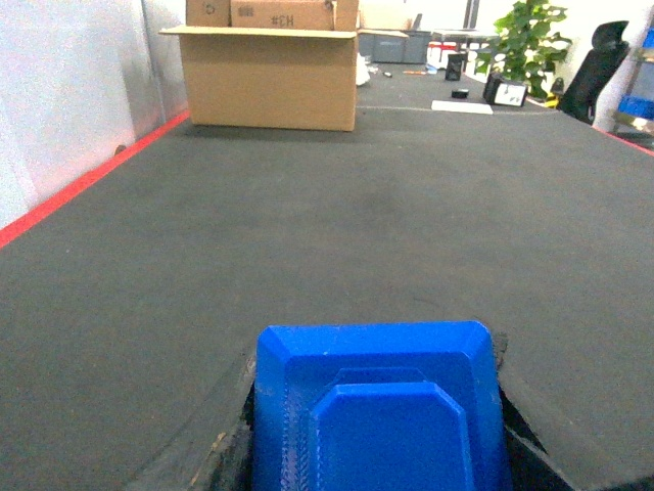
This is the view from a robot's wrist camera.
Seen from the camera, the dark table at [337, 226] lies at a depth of 64.9 cm.
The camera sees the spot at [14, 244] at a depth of 57.5 cm.
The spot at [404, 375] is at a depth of 6.9 cm.
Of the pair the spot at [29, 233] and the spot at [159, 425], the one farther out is the spot at [29, 233].
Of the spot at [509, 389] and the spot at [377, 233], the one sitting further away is the spot at [377, 233].
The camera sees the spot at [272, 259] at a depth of 55.7 cm.
